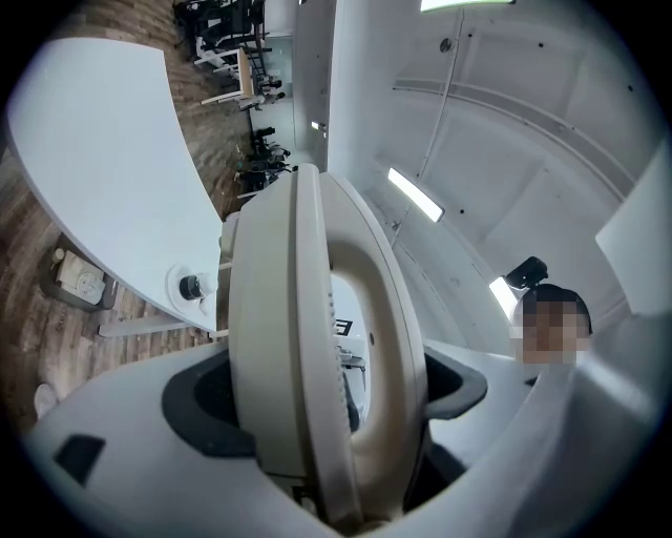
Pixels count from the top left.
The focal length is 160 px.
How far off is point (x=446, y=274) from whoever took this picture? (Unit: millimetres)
roughly 2079 mm
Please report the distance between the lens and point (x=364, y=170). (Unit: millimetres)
roughly 3166 mm
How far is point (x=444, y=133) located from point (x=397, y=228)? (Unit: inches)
roughly 64.4 in
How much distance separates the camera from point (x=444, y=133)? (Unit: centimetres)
roughly 153.7 cm
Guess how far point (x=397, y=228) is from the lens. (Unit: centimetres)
roughly 260.6 cm
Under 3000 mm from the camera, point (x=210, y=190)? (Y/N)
Y
